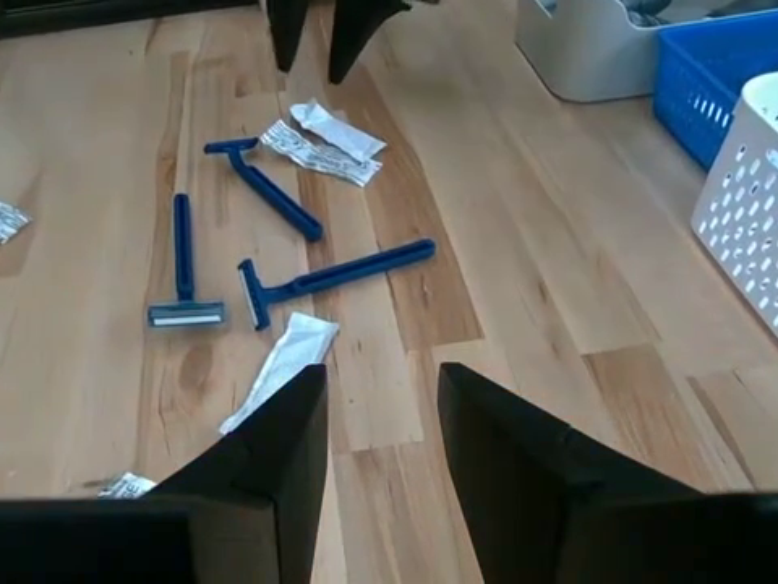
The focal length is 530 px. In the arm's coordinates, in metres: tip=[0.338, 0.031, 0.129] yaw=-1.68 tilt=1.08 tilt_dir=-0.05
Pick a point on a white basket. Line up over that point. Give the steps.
White basket: pixel (772, 211)
Spot straight below the gripper: (404, 561)
Gap right in the picture ≈ 0.186 m
Gap up in the picture ≈ 0.132 m
Picture right, in the arm's axes = (cos(yaw), sin(yaw)) = (cos(-1.68), sin(-1.68)) = (-0.109, -0.994)
Picture up, in the arm's axes = (-sin(yaw), cos(yaw)) = (0.994, -0.109)
Move = gap right × picture right + gap up × picture up = 0.186 × (-0.109, -0.994) + 0.132 × (0.994, -0.109) = (0.111, -0.199) m
New position = tip + move = (0.338, 0.031) + (0.111, -0.199) = (0.449, -0.168) m
Length of the move = √(0.111² + (-0.199)²) = 0.228 m
Already lined up (within 0.02 m)? 0.228 ≥ 0.02, so no
